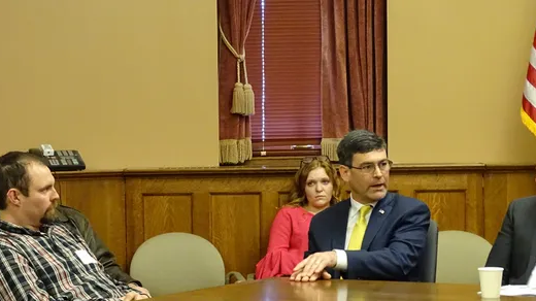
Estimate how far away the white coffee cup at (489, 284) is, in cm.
328.3
